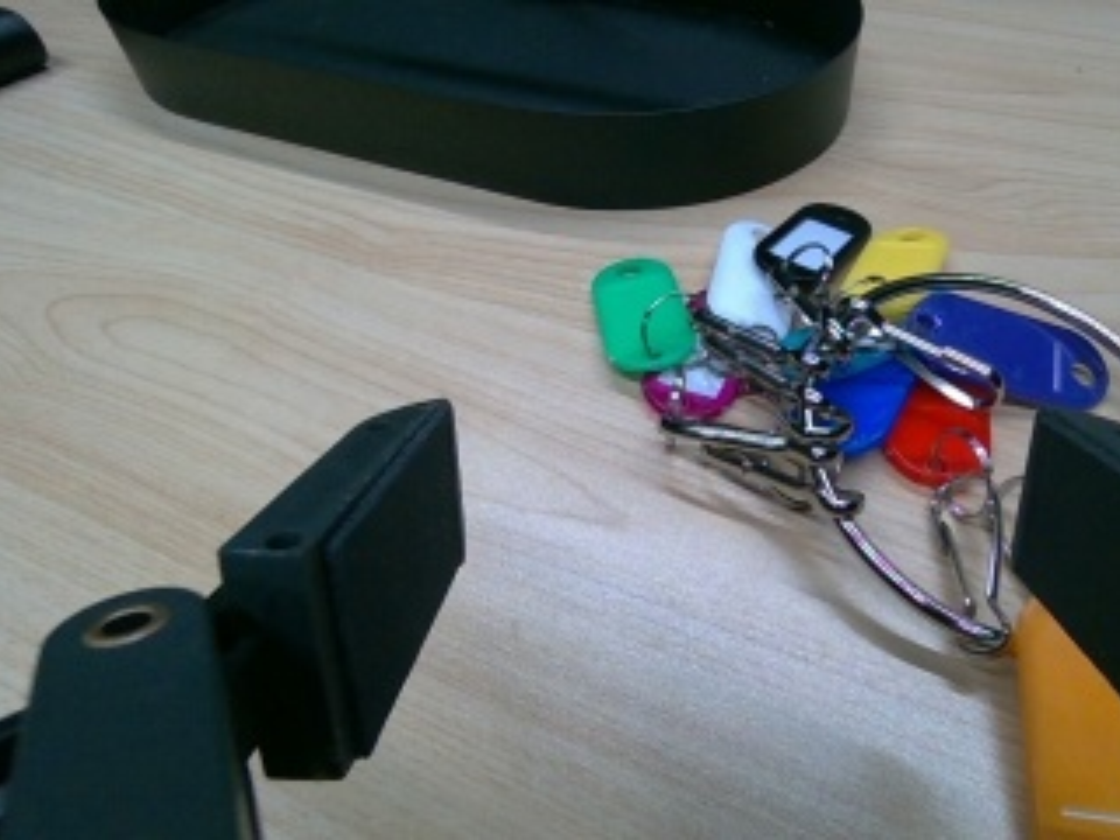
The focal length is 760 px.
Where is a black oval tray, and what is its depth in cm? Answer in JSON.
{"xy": [586, 61], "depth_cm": 29.7}
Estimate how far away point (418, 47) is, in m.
0.31
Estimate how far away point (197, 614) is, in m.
0.06
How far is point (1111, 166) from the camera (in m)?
0.24
